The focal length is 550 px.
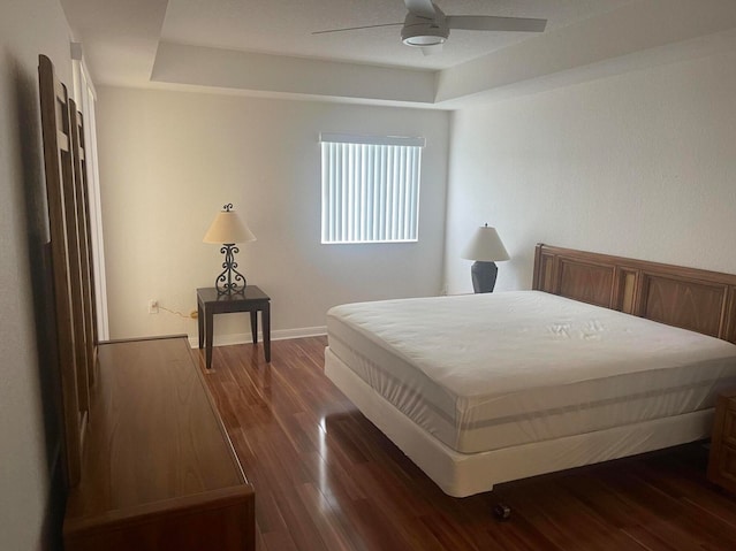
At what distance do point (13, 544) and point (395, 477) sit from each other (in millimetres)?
2108

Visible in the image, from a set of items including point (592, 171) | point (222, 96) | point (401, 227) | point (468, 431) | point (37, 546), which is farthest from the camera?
point (401, 227)

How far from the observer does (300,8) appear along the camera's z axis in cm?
331

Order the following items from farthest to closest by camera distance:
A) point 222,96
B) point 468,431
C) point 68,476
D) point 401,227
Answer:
point 401,227, point 222,96, point 468,431, point 68,476

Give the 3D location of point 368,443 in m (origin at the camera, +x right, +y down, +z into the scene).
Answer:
(0.00, 0.99, 3.23)

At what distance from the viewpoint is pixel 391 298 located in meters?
5.86

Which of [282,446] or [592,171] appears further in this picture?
[592,171]

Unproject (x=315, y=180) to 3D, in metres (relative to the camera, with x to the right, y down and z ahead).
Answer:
(-0.51, -0.92, 5.30)

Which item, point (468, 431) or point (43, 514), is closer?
point (43, 514)

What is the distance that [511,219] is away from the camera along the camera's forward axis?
495 centimetres

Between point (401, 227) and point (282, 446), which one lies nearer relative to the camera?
point (282, 446)

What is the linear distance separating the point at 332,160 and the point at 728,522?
13.6 feet

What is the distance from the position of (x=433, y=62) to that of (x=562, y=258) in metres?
2.01

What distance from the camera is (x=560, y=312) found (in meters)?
3.76

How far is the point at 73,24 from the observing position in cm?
257

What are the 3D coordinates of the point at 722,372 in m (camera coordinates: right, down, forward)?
(1.87, 0.51, 2.89)

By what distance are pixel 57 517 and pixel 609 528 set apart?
2.22m

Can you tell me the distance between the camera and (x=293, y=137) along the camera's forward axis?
202 inches

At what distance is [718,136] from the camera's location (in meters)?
3.21

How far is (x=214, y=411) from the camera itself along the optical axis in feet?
6.52

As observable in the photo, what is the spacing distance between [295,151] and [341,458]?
3.10 m

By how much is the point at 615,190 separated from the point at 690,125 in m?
0.66

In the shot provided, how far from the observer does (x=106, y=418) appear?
1887 millimetres
